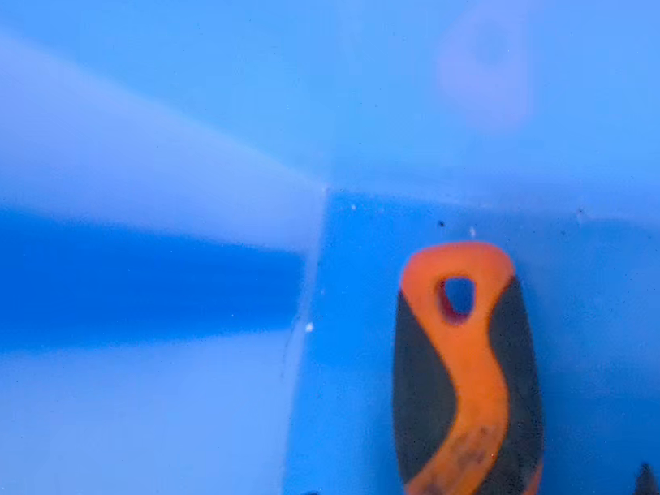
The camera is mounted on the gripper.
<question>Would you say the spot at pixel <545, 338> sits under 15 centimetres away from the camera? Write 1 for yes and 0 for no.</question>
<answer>1</answer>
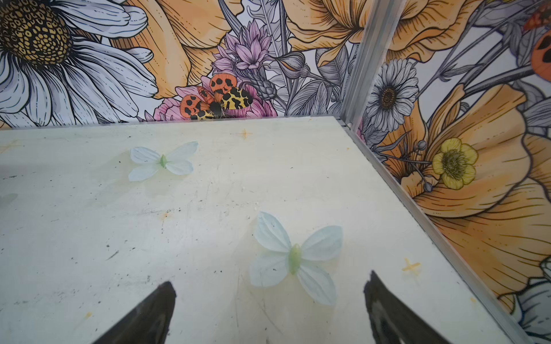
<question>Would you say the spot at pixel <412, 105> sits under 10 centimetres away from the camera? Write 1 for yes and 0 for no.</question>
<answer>0</answer>
